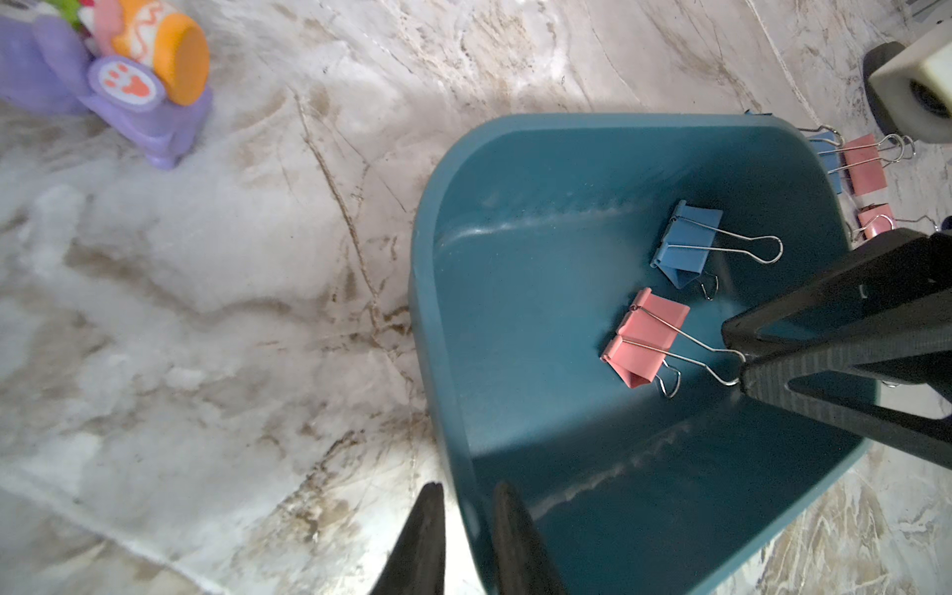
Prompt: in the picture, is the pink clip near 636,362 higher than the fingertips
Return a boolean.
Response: True.

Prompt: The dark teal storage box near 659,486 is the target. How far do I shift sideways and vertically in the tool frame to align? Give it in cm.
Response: Go 9.1 cm to the right and 5.7 cm down.

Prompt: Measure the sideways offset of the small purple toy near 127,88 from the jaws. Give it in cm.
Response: Estimate: 9.7 cm to the left.

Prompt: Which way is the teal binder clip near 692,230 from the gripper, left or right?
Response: Right, as far as I can tell.

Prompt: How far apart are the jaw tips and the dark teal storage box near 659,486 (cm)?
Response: 11.7 cm in a straight line.

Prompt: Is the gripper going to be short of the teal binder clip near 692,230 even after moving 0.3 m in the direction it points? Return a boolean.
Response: False

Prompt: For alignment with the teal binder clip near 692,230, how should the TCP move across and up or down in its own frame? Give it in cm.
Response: The sideways and vertical offset from the gripper's axis to the teal binder clip near 692,230 is 14.0 cm to the right and 3.3 cm up.

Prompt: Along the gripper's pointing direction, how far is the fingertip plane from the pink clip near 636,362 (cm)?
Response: That'd be 8.9 cm.

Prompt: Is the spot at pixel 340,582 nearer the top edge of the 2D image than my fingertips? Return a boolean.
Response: False.

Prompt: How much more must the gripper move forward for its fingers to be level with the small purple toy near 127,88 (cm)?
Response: That'd be 4.8 cm.

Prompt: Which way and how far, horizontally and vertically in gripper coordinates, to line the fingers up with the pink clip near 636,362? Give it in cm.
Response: To center the pink clip near 636,362 on the tool axis, the gripper moves 9.1 cm to the right and 2.1 cm down.

